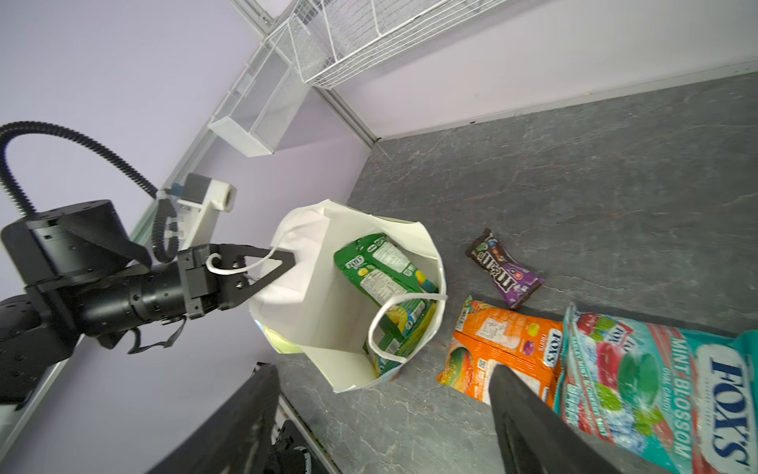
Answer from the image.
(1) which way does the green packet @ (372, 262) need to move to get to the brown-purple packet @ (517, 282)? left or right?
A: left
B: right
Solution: B: right
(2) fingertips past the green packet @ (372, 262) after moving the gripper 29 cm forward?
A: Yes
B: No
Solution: A: Yes
